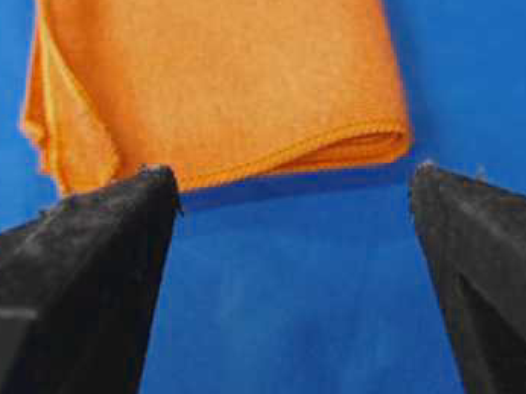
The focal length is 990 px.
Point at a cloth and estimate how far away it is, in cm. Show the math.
Pixel: (213, 46)
Opposite edges: (30, 59), (380, 9)
Size in pixels = √((380 - 30)² + (59 - 9)²) = 354 px
Real size ≈ 13.9 cm
Depth = focal length × real size / size in pixels = 990 × 13.9 / 354 = 38.9 cm
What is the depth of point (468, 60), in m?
0.388
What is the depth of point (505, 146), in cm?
36.3
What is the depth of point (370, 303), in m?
0.330
